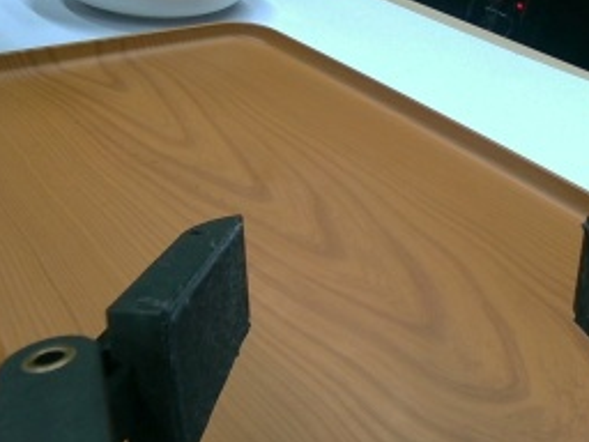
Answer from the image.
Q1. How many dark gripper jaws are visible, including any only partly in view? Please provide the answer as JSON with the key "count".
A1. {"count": 2}

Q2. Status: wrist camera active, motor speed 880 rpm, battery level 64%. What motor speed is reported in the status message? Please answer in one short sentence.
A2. The reported motor speed is 880 rpm.

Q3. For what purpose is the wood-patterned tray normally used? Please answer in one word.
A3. Carrying

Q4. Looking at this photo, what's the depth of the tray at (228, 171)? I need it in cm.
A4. 26.5 centimetres.

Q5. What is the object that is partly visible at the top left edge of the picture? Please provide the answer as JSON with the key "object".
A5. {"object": "white rounded dish"}

